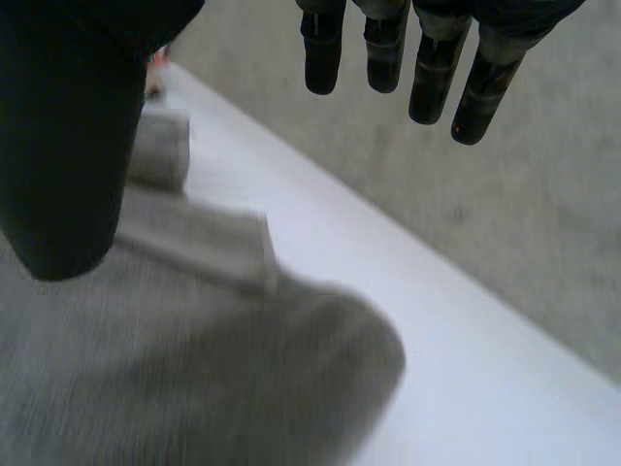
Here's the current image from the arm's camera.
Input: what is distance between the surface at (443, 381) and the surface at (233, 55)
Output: 30.2 inches
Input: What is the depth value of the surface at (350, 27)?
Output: 26.7 inches
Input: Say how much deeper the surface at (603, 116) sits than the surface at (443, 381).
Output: 7.5 inches
